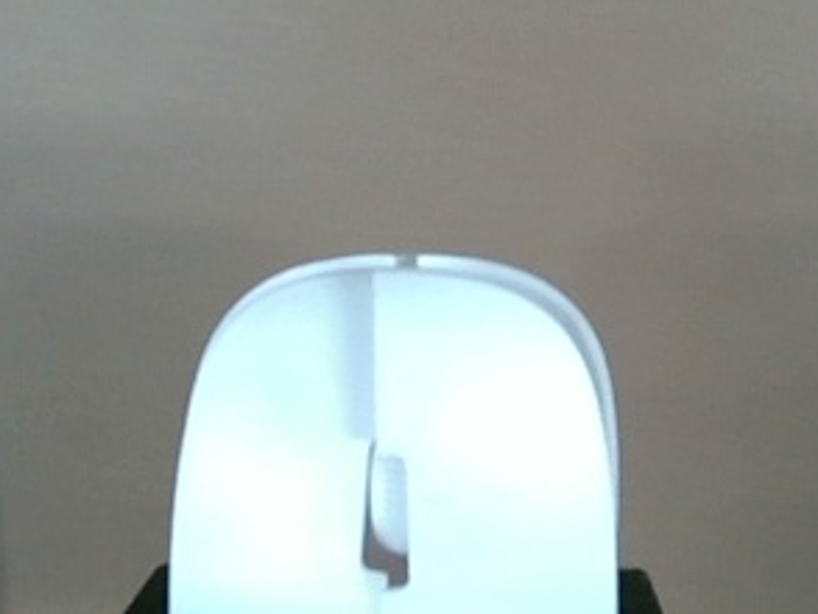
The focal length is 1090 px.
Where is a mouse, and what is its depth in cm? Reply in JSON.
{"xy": [392, 612], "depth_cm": 13.0}
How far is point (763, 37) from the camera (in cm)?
28.7
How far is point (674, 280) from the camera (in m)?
0.298
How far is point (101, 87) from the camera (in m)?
0.305
